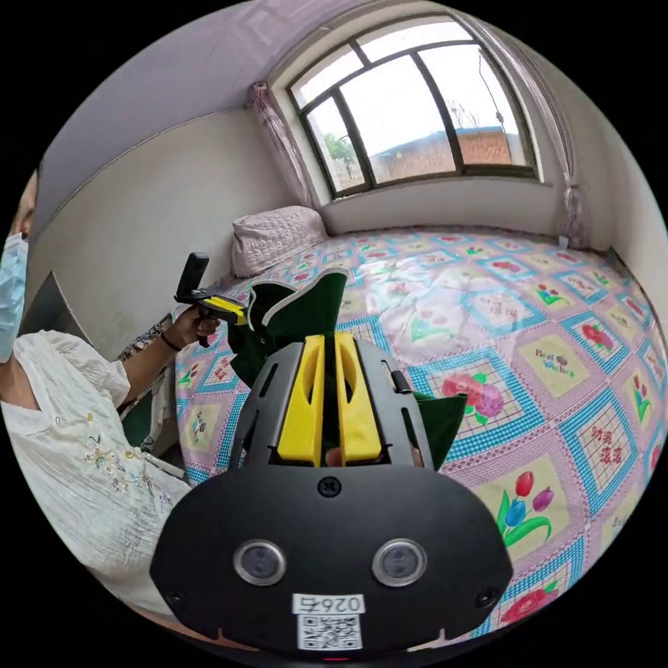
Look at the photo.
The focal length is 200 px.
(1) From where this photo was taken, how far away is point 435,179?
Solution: 1.24 meters
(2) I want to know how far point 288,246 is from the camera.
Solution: 2.15 meters
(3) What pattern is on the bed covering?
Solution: It has a patchwork-style pattern of squares with colorful flowers and checked borders.
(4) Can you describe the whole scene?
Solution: A person wearing a white embroidered top and a light blue face mask is beside a large bed in a room with pale walls. Black and yellow grippers are holding a dark green piece of fabric above the bed. Behind the bed is a big window with curtains drawn to the sides.
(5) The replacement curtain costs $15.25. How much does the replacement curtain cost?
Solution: The replacement curtain costs $15.25.
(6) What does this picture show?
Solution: It shows a person in a bedroom using hand-held grippers to hold a dark green cloth over a bed.
